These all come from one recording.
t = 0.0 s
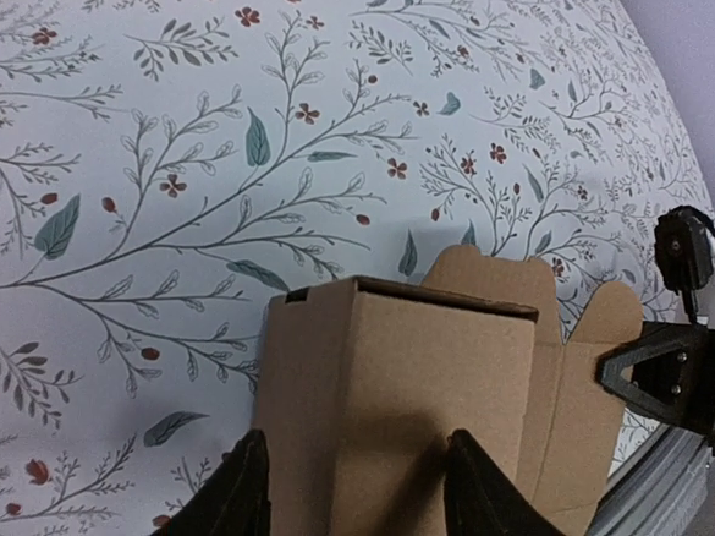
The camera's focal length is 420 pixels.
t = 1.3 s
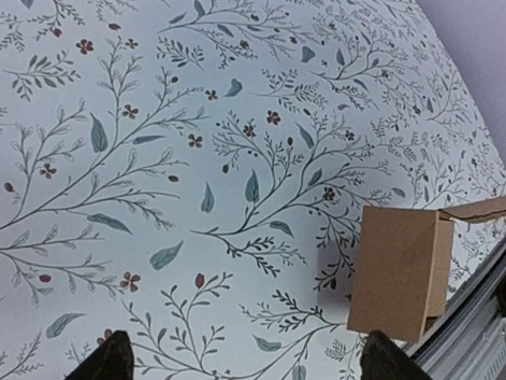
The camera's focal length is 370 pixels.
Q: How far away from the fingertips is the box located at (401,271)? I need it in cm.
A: That's about 20.3 cm.
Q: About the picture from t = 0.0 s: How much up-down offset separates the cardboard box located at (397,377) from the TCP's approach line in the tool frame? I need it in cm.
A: Offset is 1.5 cm up.
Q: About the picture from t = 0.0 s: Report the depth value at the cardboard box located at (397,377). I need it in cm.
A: It's about 9.6 cm away.
